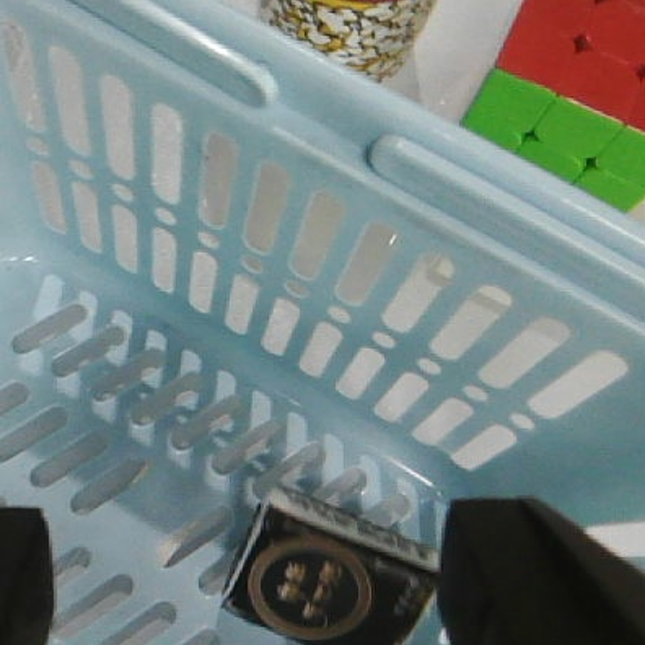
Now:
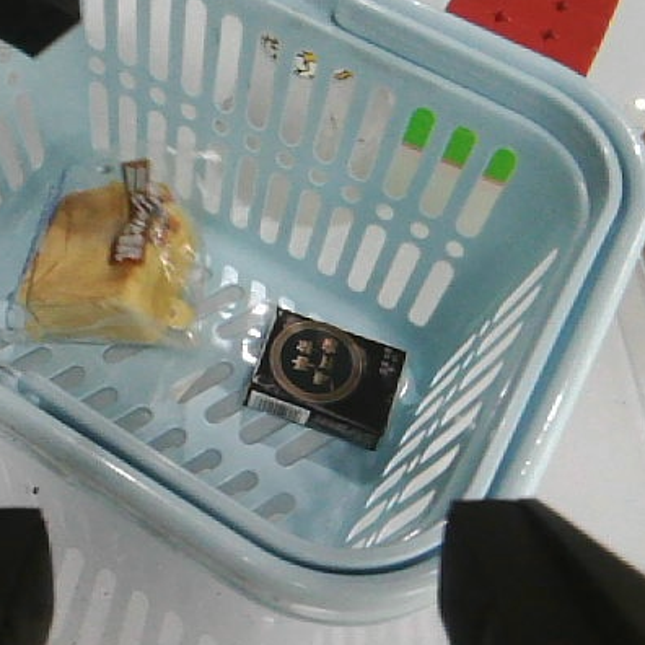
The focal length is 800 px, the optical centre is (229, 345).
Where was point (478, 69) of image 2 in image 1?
[585, 262]
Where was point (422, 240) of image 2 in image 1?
[478, 402]
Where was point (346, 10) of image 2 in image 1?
[387, 160]
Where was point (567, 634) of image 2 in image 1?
on the gripper
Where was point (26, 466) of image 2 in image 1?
out of view
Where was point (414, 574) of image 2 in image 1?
out of view
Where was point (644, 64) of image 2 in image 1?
out of view
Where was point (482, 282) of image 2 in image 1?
[557, 469]
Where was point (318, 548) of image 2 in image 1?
out of view
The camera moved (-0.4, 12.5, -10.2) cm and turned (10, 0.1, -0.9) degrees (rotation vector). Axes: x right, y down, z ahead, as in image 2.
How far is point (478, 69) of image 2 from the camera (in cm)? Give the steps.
Match in image 1: (585, 262)
Lens distortion: small
With the camera's turn undone = (585, 262) rotated by (-10, -0.1, 0.9) degrees = (583, 408)
Parallax in y = 408 − 69 = 339 px
Pixels from centre = 408 − 345 = 63 px
Depth = (focal length × move down − pixels from centre × move ahead) / parallax = (800 × 12.5 − 63 × (-10.2)) / 339 = (10000 − (-642.6)) / 339 = 10642.6 / 339 = 31.4 cm
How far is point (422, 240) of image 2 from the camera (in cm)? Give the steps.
Match in image 1: (478, 402)
Lens distortion: small
With the camera's turn undone = (478, 402) rotated by (-10, -0.1, 0.9) degrees = (482, 550)
Parallax in y = 550 − 240 = 310 px
Pixels from centre = 550 − 345 = 205 px
Depth = (focal length × move down − pixels from centre × move ahead) / parallax = (800 × 12.5 − 205 × (-10.2)) / 310 = (10000 − (-2091)) / 310 = 12091 / 310 = 39.0 cm
